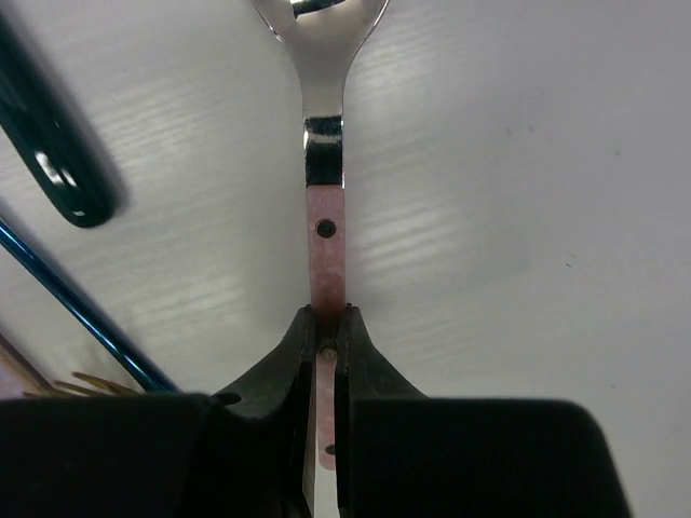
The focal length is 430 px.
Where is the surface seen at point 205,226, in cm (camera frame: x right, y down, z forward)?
(-4.7, -1.2, 14.2)

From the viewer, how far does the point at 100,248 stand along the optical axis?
0.462 ft

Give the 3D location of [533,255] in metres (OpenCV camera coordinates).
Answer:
(0.071, -0.003, 0.162)

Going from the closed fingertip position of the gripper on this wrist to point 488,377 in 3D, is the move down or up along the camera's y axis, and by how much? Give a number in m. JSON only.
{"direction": "down", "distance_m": 0.030}

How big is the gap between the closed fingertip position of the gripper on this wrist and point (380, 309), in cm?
2.2

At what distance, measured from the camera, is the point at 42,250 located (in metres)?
0.139

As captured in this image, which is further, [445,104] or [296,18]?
[445,104]

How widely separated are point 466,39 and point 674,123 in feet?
0.275

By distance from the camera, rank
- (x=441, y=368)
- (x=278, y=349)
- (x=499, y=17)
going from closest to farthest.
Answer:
(x=278, y=349)
(x=499, y=17)
(x=441, y=368)

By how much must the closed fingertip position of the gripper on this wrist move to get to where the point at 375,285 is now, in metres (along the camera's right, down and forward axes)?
(0.015, -0.011, 0.009)

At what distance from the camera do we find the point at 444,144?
0.142 m

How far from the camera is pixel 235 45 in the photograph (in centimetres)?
12.4

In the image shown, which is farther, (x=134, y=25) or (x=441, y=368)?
(x=441, y=368)

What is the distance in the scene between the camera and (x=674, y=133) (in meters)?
0.151

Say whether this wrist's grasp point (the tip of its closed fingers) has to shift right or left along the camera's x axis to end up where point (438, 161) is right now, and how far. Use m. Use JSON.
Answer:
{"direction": "right", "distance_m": 0.036}

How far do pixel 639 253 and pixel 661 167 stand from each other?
3.4 centimetres

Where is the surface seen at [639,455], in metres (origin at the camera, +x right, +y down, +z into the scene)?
(0.148, 0.099, 0.214)

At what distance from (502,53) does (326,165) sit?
2.66 inches

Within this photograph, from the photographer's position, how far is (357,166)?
14.1cm

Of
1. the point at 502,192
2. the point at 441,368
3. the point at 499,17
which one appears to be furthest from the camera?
the point at 441,368

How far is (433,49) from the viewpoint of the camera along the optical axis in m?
0.131

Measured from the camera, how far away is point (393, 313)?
0.164 metres

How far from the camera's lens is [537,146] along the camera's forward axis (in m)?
0.146

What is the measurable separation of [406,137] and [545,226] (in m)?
0.064

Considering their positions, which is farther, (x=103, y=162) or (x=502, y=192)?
(x=502, y=192)

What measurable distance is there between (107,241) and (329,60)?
9.2 centimetres

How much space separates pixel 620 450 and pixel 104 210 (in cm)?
25.0
